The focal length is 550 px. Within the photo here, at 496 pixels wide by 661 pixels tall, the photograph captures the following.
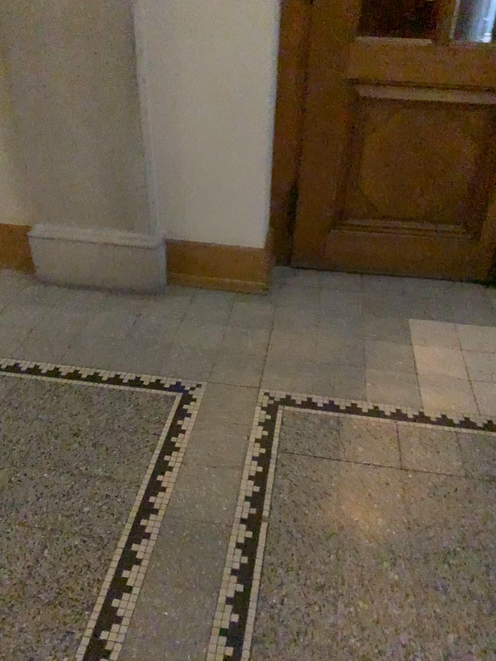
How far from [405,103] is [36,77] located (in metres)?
1.53

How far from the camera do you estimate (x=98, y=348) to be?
2260 millimetres

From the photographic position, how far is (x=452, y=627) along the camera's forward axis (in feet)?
4.44

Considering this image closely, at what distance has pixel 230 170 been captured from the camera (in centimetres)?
238

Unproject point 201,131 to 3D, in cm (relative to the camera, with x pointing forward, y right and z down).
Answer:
(229, -19, -80)

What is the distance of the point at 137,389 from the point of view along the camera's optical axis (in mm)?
2047

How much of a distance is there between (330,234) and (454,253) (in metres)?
0.61

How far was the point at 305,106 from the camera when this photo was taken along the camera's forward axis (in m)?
2.41

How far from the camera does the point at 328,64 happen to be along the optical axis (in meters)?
2.30

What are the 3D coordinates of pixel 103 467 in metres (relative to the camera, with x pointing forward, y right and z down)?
(1.74, -0.46, 0.46)

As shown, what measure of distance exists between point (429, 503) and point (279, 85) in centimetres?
176

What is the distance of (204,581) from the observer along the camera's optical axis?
1437 millimetres

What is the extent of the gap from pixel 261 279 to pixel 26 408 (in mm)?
1203

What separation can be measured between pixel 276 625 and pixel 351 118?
2007 millimetres

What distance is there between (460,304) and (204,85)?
1.53m

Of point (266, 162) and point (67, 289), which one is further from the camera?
point (67, 289)

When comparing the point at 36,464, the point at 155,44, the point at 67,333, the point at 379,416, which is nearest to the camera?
the point at 36,464

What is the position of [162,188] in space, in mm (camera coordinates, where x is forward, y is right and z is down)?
(2459, -379, -607)

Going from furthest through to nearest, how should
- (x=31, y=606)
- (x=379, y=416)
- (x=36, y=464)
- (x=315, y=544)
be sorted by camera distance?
(x=379, y=416) → (x=36, y=464) → (x=315, y=544) → (x=31, y=606)

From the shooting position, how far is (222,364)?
2.19 metres

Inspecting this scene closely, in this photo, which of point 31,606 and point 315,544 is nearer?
point 31,606

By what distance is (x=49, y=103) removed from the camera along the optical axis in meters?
2.20

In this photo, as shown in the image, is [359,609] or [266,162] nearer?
[359,609]
